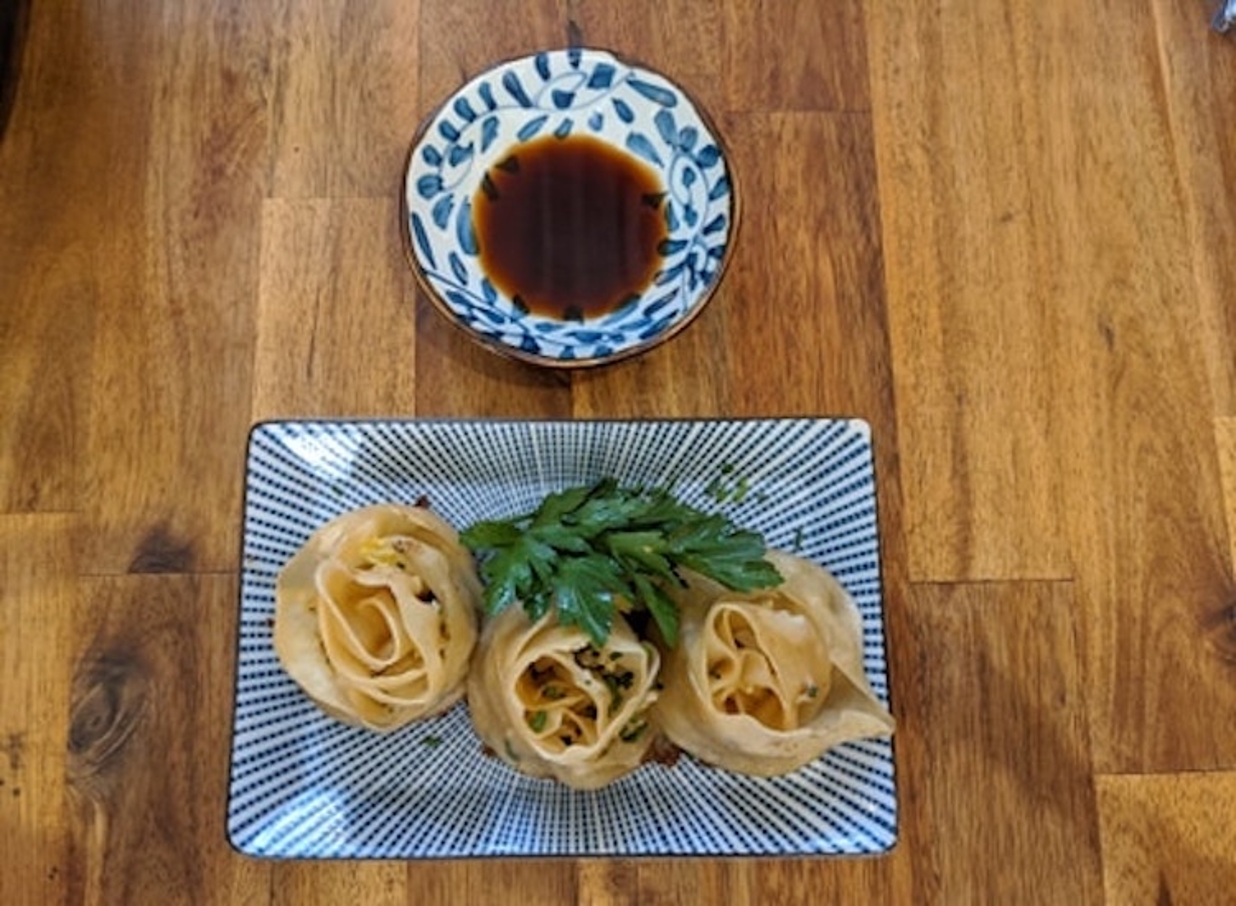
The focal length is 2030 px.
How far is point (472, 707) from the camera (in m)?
0.618
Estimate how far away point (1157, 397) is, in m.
0.706
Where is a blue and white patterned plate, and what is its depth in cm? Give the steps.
Pixel: (445, 755)
Edge pixels: (238, 681), (880, 611)
Size in the image = sqrt((880 - 238)^2 + (681 - 611)^2) = 646 px
True size ≈ 19.8 cm
Depth = focal length * true size / size in the image = 2030 * 19.8 / 646 = 62.2 cm
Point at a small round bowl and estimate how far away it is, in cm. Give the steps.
Pixel: (567, 114)
Edge pixels: (406, 193), (735, 206)
Size in the image = sqrt((735 - 406)^2 + (206 - 193)^2) = 329 px
True size ≈ 11.2 cm
Depth = focal length * true size / size in the image = 2030 * 11.2 / 329 = 69.1 cm
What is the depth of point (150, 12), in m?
0.737
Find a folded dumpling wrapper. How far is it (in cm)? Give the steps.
Pixel: (768, 672)
Edge pixels: (653, 707), (861, 644)
Size in the image = sqrt((861 - 653)^2 + (707 - 644)^2) = 217 px
True size ≈ 6.3 cm
Depth = focal length * true size / size in the image = 2030 * 6.3 / 217 = 58.9 cm
